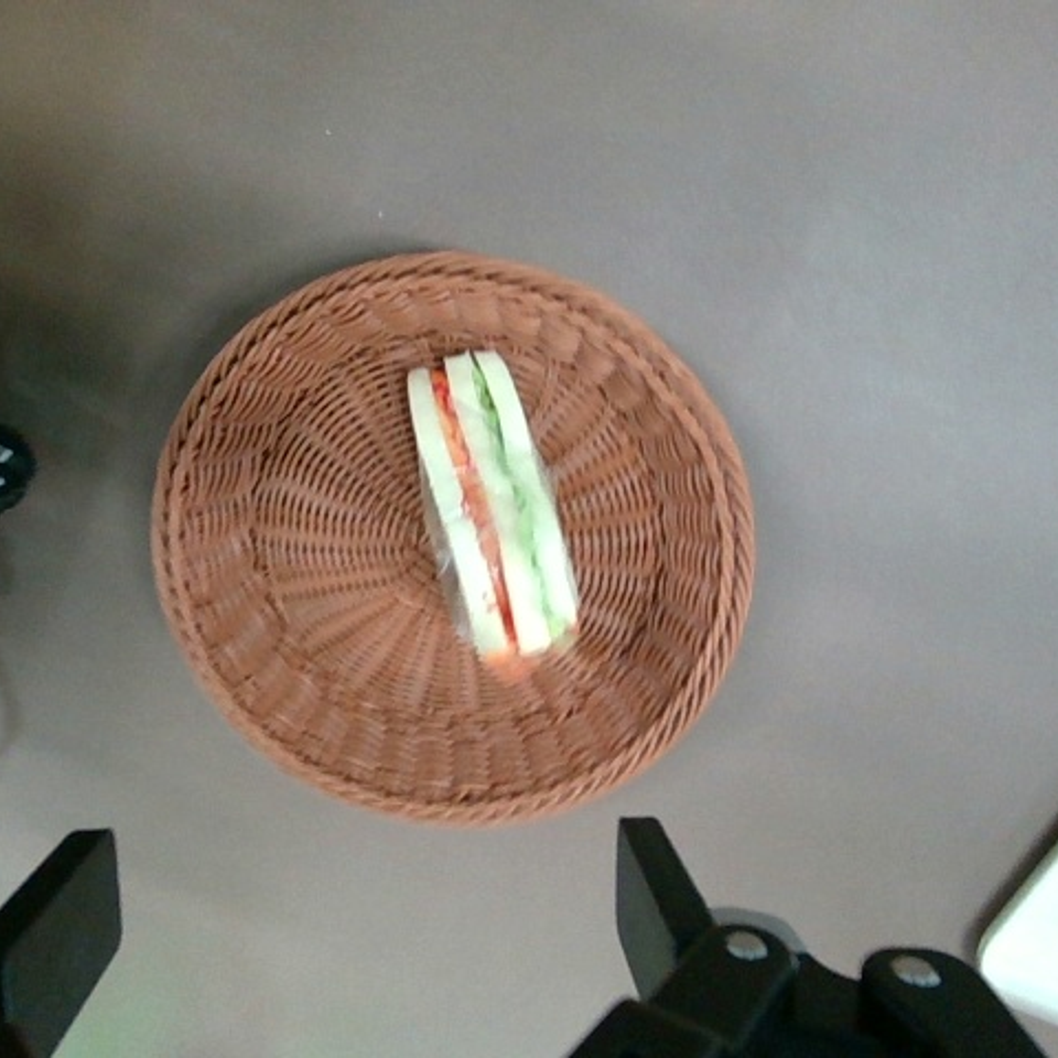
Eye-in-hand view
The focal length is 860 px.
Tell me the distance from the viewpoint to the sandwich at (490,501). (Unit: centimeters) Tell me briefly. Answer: In this image, the depth of the sandwich at (490,501) is roughly 36.2cm.
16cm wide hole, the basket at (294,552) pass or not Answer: Nope
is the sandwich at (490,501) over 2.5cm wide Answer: Yep
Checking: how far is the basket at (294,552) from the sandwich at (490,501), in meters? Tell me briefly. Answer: The Euclidean distance from the basket at (294,552) to the sandwich at (490,501) measures 0.144m.
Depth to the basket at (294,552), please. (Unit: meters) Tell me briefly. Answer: The basket at (294,552) has a depth from the camera of 0.457m.
